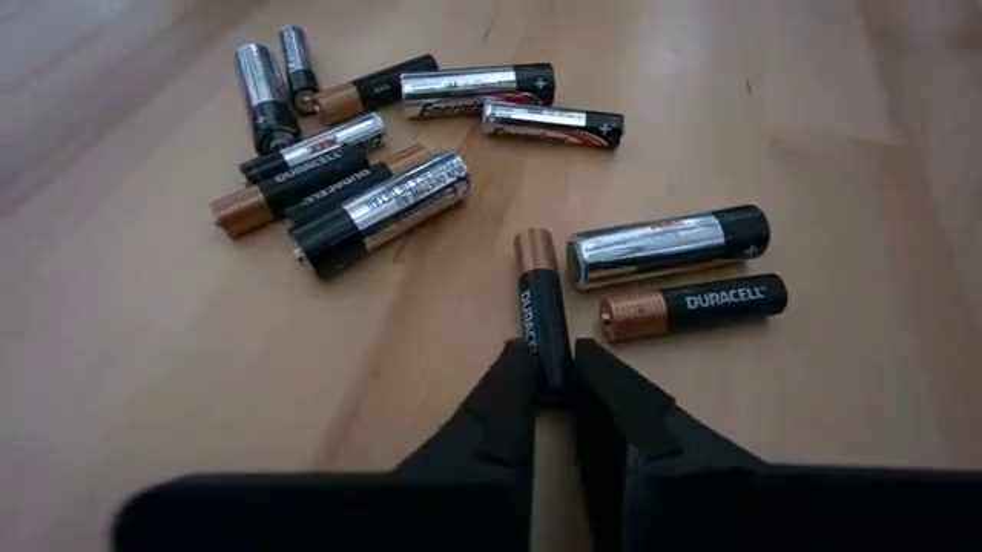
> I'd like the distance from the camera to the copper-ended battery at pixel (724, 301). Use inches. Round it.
Maybe 4 in.
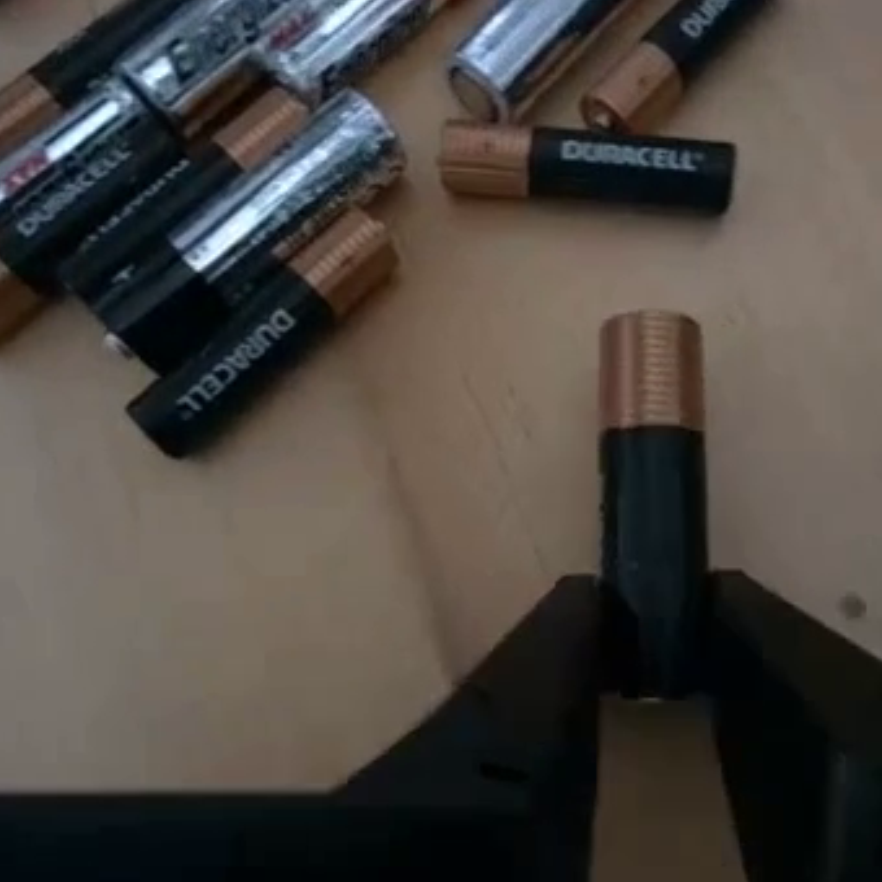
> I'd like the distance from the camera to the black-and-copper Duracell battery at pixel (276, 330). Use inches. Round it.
Maybe 5 in.
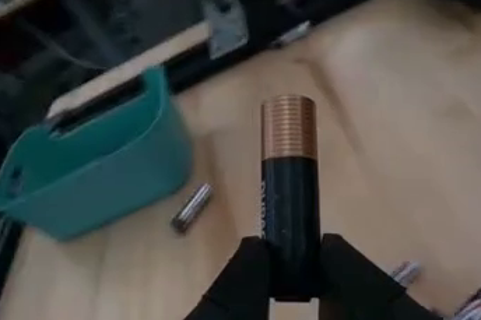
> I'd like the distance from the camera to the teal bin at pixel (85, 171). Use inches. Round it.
Maybe 16 in.
